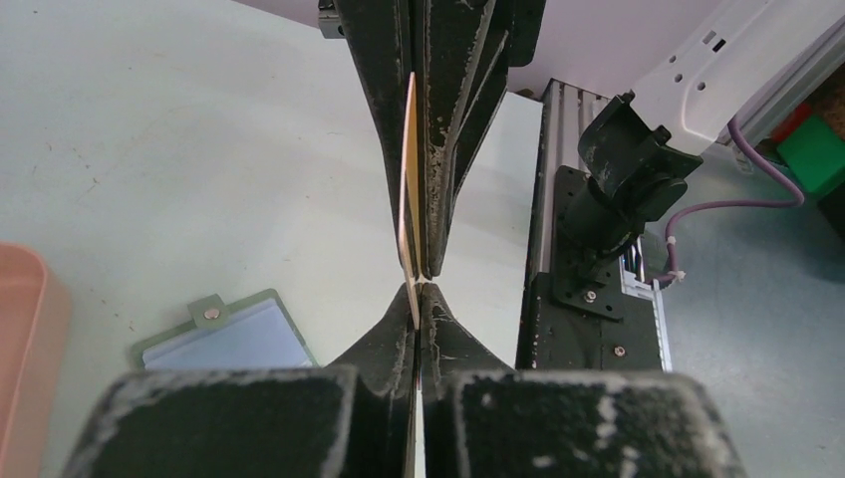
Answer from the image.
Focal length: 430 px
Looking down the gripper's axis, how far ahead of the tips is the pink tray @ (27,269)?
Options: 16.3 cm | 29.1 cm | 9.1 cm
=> 9.1 cm
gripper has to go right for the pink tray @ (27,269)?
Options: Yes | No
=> No
